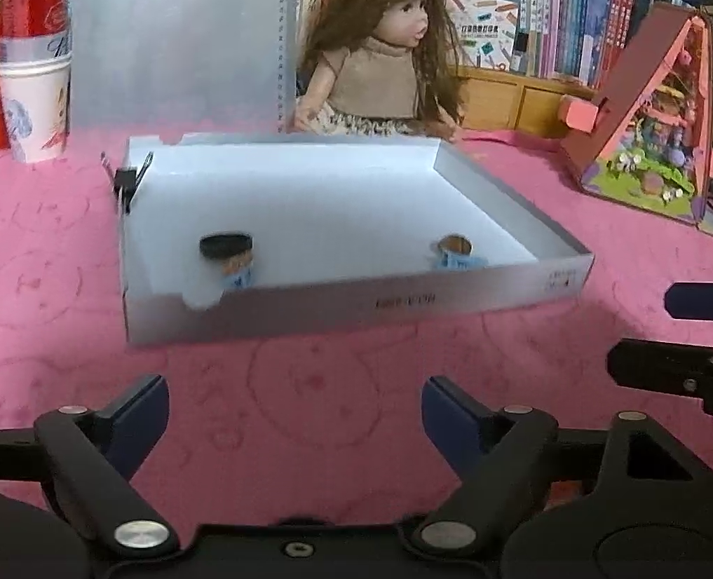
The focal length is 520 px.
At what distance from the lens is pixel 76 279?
27.5 centimetres

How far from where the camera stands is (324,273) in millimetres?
324

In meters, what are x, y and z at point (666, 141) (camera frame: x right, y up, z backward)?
(0.364, 0.162, -0.512)

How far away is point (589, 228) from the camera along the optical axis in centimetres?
47.4

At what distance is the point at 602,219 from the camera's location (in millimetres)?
497

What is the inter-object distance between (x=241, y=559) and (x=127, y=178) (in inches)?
12.51

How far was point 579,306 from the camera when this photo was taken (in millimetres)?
347

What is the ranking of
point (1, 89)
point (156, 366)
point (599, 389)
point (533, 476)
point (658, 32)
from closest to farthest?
point (533, 476) → point (156, 366) → point (599, 389) → point (1, 89) → point (658, 32)

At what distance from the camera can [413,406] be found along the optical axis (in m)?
0.245

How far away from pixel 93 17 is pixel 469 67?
0.445m

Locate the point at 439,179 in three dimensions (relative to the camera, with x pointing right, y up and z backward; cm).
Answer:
(8.1, 10.4, -48.9)

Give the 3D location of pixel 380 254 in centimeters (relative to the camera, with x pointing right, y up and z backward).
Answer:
(1.6, 2.4, -35.4)

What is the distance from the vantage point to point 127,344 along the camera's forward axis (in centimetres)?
24.1

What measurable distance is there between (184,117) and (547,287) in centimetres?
34.9

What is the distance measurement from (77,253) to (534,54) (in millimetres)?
628

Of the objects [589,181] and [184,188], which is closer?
[184,188]

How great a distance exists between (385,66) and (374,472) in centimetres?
41.5

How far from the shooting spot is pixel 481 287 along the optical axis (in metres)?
0.303

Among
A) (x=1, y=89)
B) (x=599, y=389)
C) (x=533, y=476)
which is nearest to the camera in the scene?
(x=533, y=476)

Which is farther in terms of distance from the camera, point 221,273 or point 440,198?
point 440,198

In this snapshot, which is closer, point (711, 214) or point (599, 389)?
point (599, 389)

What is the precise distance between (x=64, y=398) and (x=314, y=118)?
0.381m

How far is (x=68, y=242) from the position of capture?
30.5 cm
